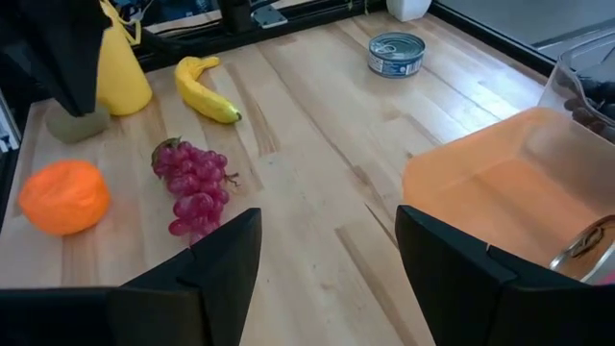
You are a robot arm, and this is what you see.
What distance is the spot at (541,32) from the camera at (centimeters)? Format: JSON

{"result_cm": 222.1}

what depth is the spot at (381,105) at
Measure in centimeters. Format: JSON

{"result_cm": 43.7}

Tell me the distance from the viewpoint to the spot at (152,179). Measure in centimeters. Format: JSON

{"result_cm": 36.9}

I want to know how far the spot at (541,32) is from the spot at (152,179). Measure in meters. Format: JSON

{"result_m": 2.818}

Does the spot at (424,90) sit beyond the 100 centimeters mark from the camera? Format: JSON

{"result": false}

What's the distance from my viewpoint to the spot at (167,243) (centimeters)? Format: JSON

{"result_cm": 31.1}

